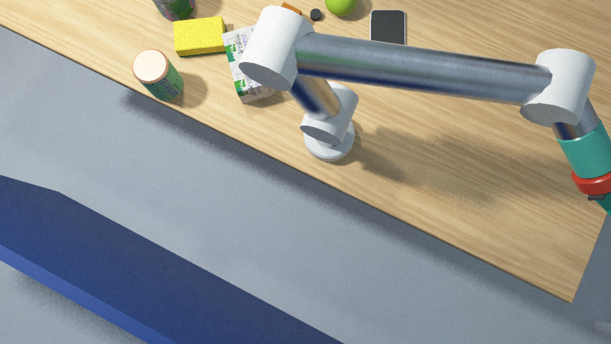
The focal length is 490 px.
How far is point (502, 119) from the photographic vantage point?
40.48 inches

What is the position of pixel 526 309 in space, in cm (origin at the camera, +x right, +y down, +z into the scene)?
(73.4, 45.7, 162.5)

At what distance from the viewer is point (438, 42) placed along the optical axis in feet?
3.504

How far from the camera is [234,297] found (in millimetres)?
1412

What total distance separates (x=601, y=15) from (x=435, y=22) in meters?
0.358

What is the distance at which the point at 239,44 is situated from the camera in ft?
3.318

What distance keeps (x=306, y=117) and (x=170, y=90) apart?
1.118 feet

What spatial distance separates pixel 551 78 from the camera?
68.2cm

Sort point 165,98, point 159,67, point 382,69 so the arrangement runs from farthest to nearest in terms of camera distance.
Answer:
point 165,98 → point 159,67 → point 382,69

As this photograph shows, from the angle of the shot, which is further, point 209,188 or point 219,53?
point 209,188

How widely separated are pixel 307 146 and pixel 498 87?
42.3 centimetres

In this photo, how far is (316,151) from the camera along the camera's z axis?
996mm

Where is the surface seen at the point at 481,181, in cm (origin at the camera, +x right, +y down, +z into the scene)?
(36.3, 2.0, 100.5)

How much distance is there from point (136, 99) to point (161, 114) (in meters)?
0.117

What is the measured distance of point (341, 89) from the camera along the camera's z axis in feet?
2.762

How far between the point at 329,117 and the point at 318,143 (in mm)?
173

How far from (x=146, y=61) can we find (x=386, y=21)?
0.518 metres

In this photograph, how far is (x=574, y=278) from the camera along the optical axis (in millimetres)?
960

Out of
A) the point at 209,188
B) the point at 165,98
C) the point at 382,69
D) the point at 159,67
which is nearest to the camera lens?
the point at 382,69

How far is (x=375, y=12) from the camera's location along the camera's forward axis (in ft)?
3.541

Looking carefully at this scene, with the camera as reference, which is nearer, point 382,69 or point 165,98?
point 382,69

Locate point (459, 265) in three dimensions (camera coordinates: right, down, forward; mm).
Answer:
(525, 317, 1662)
